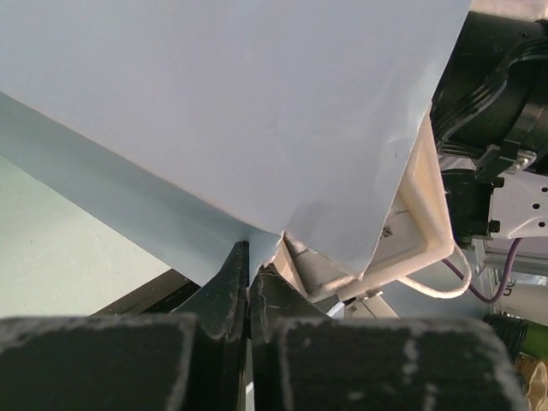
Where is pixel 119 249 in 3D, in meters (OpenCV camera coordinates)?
(-0.128, 0.037, 0.298)

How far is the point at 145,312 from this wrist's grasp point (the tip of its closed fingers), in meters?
0.210

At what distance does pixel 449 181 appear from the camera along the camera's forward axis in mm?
423

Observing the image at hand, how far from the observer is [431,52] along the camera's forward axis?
106 mm

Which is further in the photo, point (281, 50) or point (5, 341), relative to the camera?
point (281, 50)

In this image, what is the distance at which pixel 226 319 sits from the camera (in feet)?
0.247

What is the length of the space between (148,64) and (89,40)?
21 millimetres

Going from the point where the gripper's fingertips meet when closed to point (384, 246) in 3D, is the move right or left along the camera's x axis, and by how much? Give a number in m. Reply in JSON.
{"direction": "right", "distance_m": 0.047}

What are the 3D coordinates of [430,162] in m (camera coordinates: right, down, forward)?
(0.048, -0.013, 0.116)

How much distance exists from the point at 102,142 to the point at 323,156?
6.9 cm

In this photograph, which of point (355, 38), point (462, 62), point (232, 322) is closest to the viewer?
point (232, 322)

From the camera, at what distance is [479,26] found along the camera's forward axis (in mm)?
143

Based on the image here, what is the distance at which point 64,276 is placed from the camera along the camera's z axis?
271 mm

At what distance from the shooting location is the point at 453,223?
415 millimetres

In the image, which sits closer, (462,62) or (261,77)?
(261,77)

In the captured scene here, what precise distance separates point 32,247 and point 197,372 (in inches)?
10.84

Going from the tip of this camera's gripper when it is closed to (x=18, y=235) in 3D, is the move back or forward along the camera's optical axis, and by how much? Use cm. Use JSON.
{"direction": "forward", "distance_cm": 10.2}

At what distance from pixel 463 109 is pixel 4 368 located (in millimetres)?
155

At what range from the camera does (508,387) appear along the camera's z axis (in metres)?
0.031

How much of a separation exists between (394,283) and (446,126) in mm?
447

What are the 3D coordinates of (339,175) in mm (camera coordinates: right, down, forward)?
(19, -9, 111)

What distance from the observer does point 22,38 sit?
11.2 cm

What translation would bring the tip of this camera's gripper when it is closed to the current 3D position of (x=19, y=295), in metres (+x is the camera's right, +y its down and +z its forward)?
(-0.173, 0.047, 0.103)

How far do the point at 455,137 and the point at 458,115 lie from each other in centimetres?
1.5

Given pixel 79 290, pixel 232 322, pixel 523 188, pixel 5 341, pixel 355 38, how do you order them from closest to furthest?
1. pixel 5 341
2. pixel 232 322
3. pixel 355 38
4. pixel 79 290
5. pixel 523 188

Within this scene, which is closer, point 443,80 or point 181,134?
point 181,134

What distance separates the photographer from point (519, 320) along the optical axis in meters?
0.786
